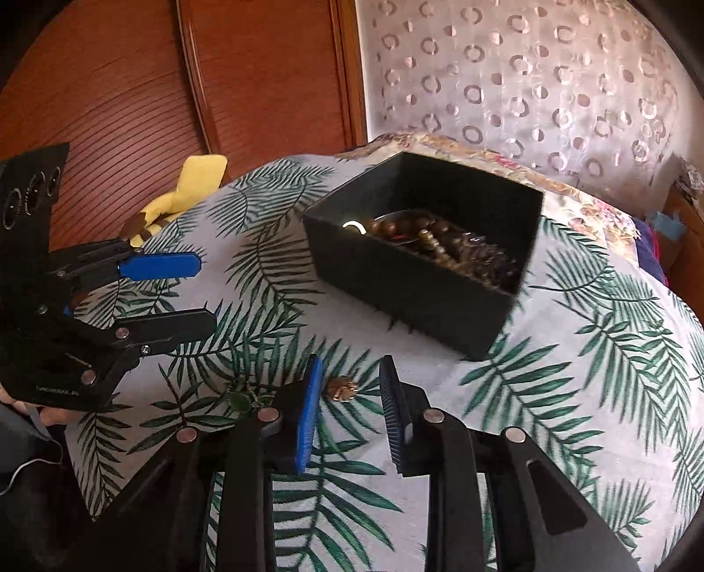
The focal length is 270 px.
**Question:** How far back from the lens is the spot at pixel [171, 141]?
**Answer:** Roughly 0.593 metres

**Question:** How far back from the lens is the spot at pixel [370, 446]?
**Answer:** Roughly 0.117 metres

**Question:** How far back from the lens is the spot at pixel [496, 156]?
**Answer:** Roughly 1.054 metres

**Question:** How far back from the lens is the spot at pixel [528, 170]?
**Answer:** Roughly 0.957 metres

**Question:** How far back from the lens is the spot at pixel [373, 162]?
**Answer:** Roughly 0.947 metres

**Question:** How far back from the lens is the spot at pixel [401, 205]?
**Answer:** Roughly 0.235 metres

